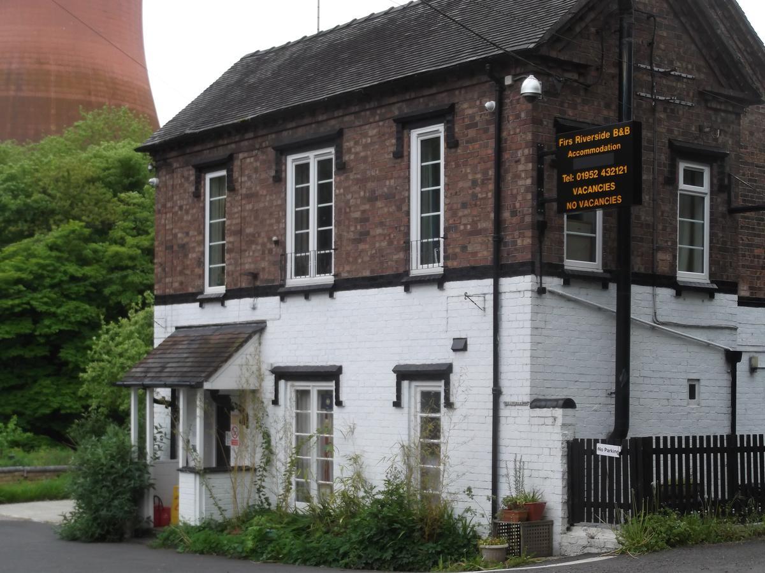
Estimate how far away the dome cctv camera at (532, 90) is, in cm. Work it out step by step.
Opposite edges: (531, 74), (531, 102)
Physical size ≈ 33.9 cm
Apparent size = 102 − 74 = 28 px
Focal length ≈ 1220 px
Distance from the camera = focal length × physical size / apparent size = 1220 × 33.9 / 28 = 1477.1 cm
